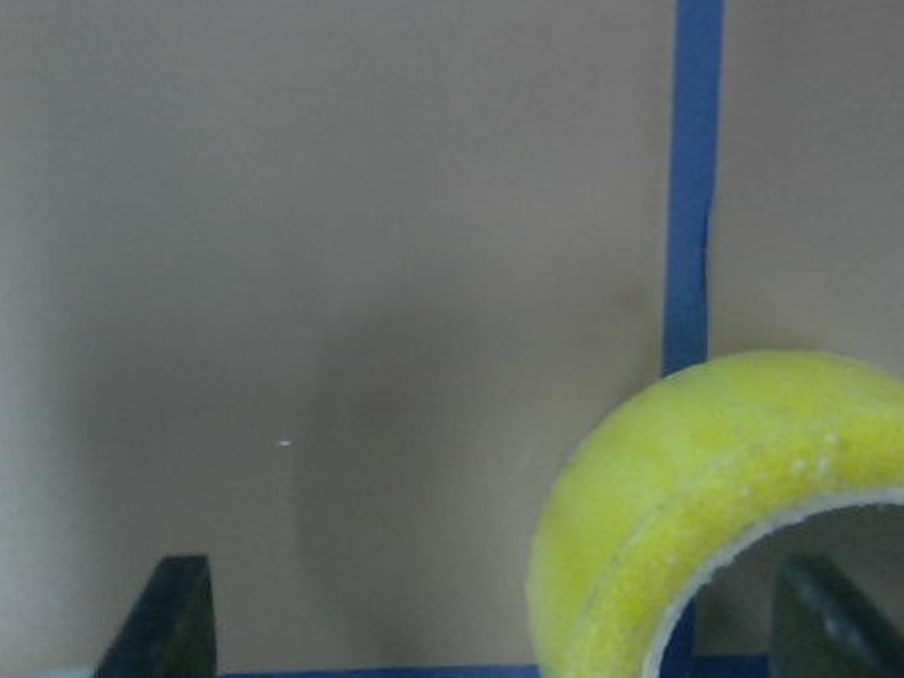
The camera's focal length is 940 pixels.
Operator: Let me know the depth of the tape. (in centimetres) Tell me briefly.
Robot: Approximately 16.7 cm.
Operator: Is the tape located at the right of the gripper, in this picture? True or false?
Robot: True
